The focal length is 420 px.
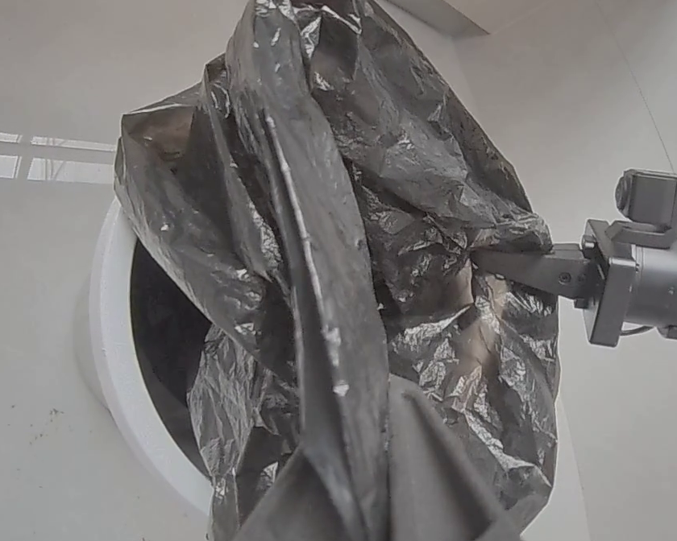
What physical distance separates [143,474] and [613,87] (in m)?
1.047

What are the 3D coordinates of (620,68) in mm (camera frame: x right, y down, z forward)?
(631, -420, 724)

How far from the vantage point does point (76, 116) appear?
0.355m

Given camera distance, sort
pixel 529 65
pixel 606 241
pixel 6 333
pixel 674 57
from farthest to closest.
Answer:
pixel 529 65 > pixel 674 57 > pixel 6 333 > pixel 606 241

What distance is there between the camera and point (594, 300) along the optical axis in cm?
20.6

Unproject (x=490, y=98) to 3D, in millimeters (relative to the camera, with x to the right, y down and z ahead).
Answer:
(395, -435, 969)

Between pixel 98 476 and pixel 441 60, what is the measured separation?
105.8 cm

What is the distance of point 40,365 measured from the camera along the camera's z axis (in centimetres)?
31.0

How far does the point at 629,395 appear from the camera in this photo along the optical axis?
797 millimetres

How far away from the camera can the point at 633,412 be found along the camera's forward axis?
792mm

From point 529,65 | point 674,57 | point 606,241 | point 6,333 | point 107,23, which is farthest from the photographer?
point 529,65

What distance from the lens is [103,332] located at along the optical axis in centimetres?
13.9

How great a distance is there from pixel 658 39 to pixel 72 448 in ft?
3.775

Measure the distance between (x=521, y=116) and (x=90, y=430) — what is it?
1022 mm

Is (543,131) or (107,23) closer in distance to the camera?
(107,23)

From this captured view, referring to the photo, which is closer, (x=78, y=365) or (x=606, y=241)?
(x=606, y=241)

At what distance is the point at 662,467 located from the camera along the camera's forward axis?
0.753 m

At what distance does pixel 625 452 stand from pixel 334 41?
107.5cm

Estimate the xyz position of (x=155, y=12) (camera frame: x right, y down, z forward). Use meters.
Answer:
(-0.234, -0.304, 0.425)

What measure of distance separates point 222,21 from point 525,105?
0.755m

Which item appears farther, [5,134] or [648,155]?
[648,155]

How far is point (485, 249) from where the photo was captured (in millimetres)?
210

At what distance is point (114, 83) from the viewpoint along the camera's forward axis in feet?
1.264
